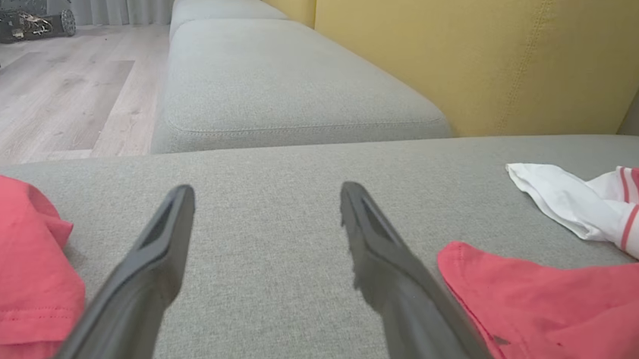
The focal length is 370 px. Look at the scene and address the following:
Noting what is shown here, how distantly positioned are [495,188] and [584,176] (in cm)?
12.8

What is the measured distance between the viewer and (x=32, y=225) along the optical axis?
22.2 cm

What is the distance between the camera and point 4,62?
1910 millimetres

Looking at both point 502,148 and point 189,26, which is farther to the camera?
point 189,26

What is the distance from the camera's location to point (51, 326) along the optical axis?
0.194 metres

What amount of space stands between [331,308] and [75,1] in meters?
3.855

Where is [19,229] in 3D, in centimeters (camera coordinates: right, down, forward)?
(-19.6, 3.3, 21.7)

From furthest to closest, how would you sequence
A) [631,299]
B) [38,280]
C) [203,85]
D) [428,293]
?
[203,85] > [631,299] > [38,280] > [428,293]

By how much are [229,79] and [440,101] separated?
1.477 ft

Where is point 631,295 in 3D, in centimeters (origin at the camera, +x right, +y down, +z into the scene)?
(19.8, 7.4, 26.2)

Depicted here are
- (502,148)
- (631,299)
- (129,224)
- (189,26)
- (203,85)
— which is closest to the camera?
(631,299)

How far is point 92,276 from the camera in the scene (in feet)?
0.820

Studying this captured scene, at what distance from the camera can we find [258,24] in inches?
51.83

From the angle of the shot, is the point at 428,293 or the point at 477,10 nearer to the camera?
the point at 428,293

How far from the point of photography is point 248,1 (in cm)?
212.8

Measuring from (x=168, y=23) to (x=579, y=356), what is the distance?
379.3 cm

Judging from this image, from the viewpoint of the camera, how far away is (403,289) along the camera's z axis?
0.074 m

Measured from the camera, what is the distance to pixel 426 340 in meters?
0.065

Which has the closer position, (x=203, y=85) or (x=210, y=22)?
(x=203, y=85)

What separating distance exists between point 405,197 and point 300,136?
0.295m

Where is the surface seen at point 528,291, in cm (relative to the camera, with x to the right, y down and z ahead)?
(13.4, 7.3, 26.2)

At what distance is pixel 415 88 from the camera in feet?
2.989

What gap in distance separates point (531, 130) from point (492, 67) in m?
0.136
